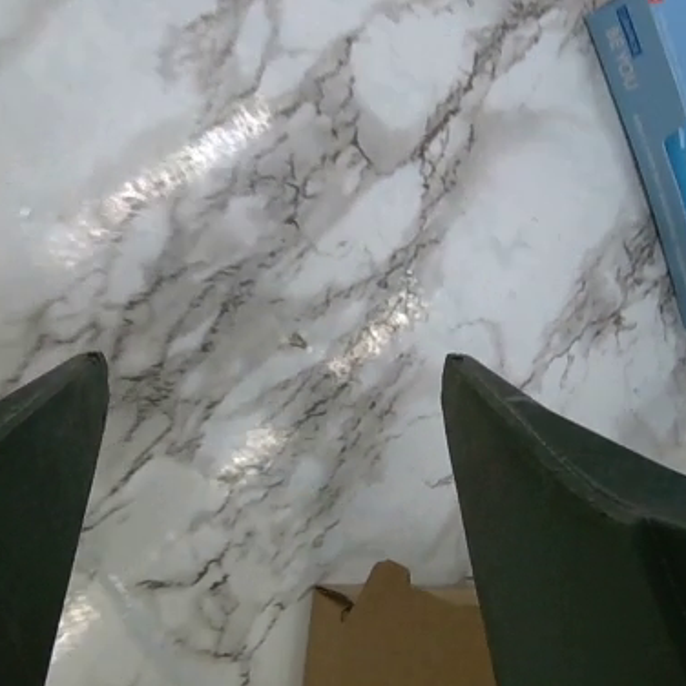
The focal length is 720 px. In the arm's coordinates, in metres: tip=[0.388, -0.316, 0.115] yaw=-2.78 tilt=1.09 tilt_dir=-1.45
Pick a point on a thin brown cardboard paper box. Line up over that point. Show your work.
Thin brown cardboard paper box: pixel (380, 654)
Going straight down, the gripper lands at: (163, 377)
Gap right in the picture ≈ 0.060 m
Gap up in the picture ≈ -0.082 m
Picture right, in the arm's axes = (cos(yaw), sin(yaw)) = (cos(-2.78), sin(-2.78)) = (-0.935, -0.354)
Picture up, in the arm's axes = (-sin(yaw), cos(yaw)) = (0.354, -0.935)
Move = gap right × picture right + gap up × picture up = 0.060 × (-0.935, -0.354) + (-0.082) × (0.354, -0.935) = (-0.085, 0.055) m
New position = tip + move = (0.388, -0.316) + (-0.085, 0.055) = (0.303, -0.261) m
Length of the move = √((-0.085)² + 0.055²) = 0.101 m
Already lined up (within 0.02 m)? 0.101 ≥ 0.02, so no
